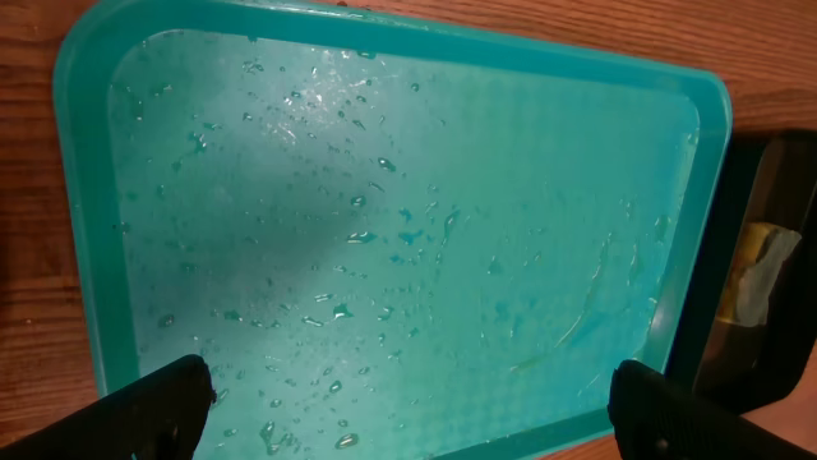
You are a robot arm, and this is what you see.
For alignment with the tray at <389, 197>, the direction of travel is left.
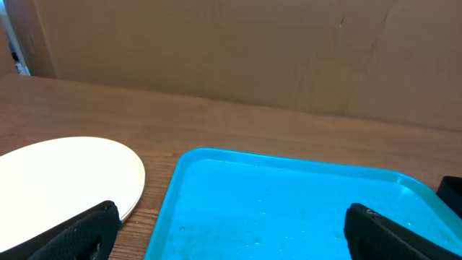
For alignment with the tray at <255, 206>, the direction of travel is right.
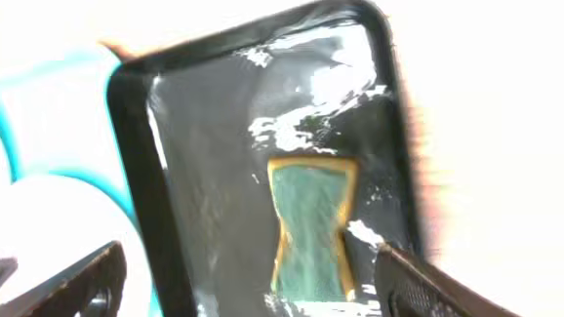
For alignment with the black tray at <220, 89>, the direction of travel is left.
